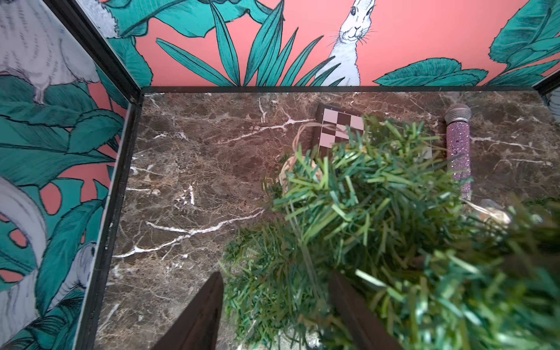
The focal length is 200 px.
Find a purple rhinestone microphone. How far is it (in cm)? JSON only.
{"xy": [458, 114], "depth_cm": 47.5}
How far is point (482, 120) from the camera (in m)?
0.527
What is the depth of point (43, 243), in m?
0.297
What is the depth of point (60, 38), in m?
0.339
